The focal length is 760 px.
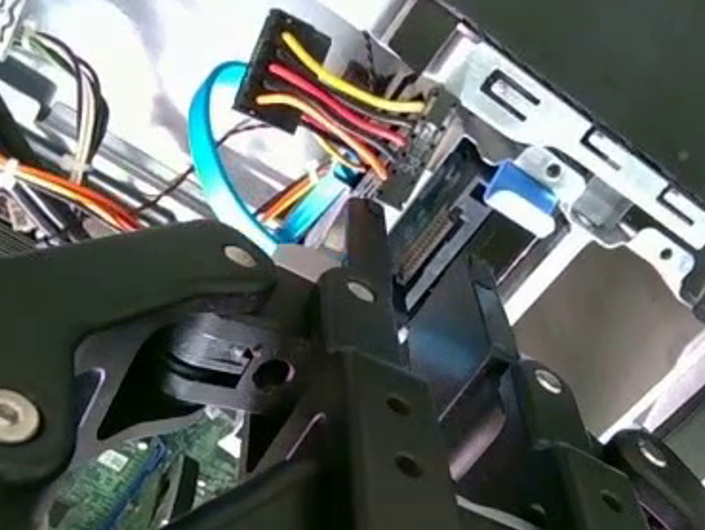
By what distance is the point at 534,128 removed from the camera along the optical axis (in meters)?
0.154

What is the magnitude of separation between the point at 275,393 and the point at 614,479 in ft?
0.160

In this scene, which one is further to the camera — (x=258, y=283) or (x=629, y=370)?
(x=629, y=370)

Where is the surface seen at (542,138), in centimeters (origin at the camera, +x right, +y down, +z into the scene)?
(3.9, -2.6, 15.5)

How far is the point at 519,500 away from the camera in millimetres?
101

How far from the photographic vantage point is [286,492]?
0.079 meters

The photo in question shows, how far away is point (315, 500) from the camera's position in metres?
0.079

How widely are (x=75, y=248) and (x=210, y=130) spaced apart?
8.9cm

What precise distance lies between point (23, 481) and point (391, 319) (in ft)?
0.206

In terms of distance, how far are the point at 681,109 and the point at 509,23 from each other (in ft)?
0.125

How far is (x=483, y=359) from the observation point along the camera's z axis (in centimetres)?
12.6

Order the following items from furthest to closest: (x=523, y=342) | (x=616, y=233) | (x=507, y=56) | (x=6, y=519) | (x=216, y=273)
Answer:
(x=523, y=342)
(x=616, y=233)
(x=507, y=56)
(x=216, y=273)
(x=6, y=519)

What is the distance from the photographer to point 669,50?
0.467 feet

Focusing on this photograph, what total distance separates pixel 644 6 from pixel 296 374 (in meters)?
0.092

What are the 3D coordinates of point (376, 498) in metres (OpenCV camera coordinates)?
(0.002, 0.023, 0.074)

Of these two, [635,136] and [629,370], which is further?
[629,370]

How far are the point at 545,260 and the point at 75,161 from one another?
167mm

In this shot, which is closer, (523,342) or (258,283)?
(258,283)

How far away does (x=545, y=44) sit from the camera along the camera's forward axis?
14.2 centimetres

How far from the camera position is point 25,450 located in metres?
0.066

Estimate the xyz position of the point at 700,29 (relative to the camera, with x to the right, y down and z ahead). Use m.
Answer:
(0.064, -0.043, 0.141)

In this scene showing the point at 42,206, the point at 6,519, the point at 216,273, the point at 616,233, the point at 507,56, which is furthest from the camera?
the point at 42,206

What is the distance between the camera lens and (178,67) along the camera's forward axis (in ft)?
1.031
